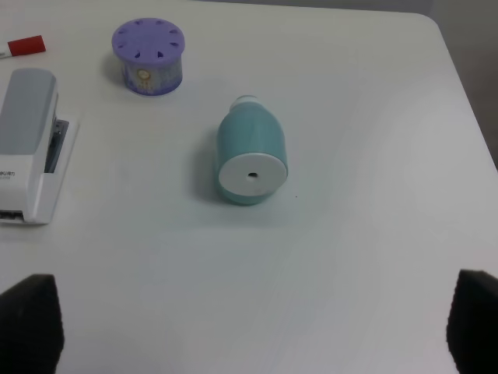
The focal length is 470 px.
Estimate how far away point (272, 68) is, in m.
0.574
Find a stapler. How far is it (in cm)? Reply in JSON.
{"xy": [30, 145], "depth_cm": 39.0}
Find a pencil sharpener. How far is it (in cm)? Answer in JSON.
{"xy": [250, 153], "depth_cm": 37.1}
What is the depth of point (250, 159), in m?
0.375
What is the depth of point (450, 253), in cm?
42.8
